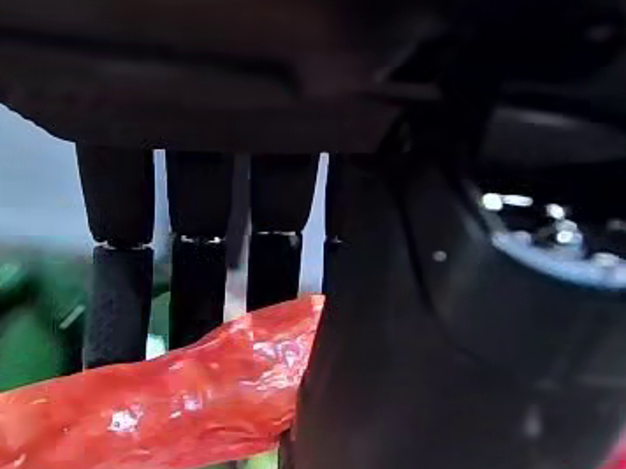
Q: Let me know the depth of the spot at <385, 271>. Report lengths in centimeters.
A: 6.2 cm
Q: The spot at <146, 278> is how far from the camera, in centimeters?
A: 13.7 cm
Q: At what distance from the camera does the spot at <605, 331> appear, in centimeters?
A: 5.5 cm
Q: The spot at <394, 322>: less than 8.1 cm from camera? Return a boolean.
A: true
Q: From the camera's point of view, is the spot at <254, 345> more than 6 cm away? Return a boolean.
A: true
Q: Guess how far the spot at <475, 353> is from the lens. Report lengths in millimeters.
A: 58 mm
